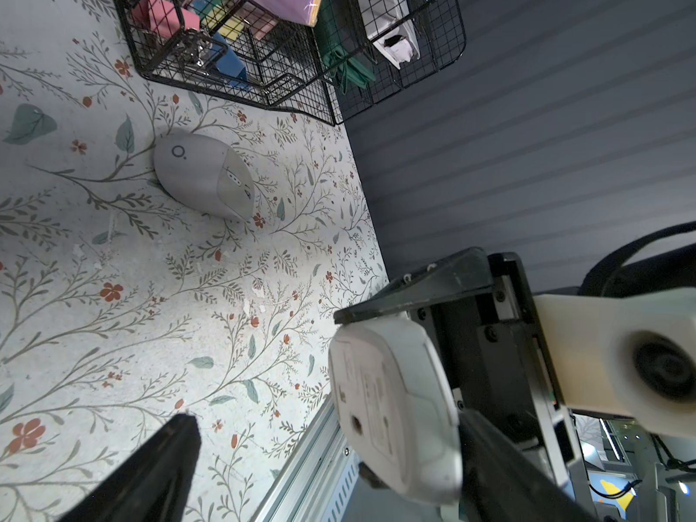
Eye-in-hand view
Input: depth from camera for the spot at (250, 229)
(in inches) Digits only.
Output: 13.2
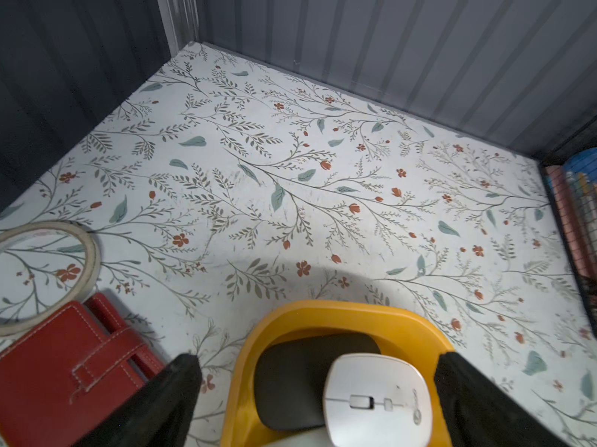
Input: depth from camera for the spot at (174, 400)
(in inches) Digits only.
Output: 3.3
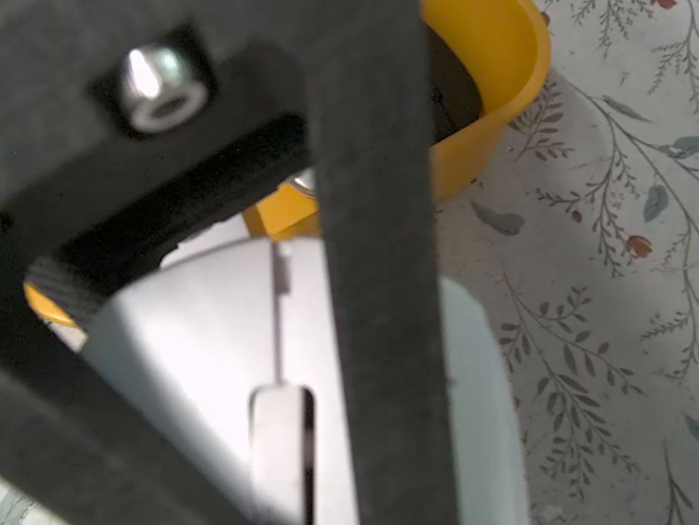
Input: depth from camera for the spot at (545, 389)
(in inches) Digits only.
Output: 10.3
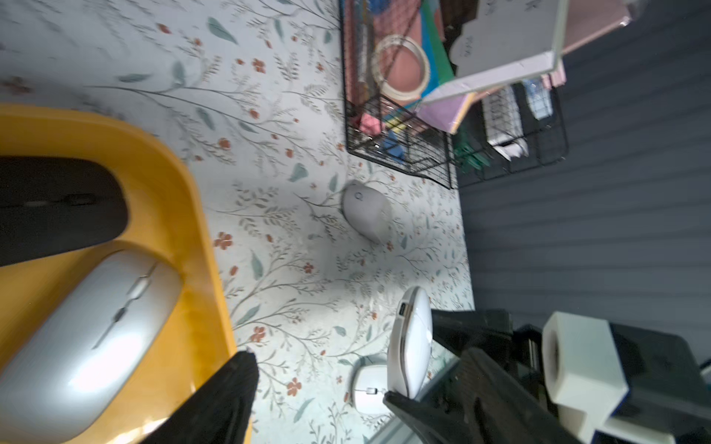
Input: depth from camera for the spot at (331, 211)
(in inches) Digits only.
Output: 13.9
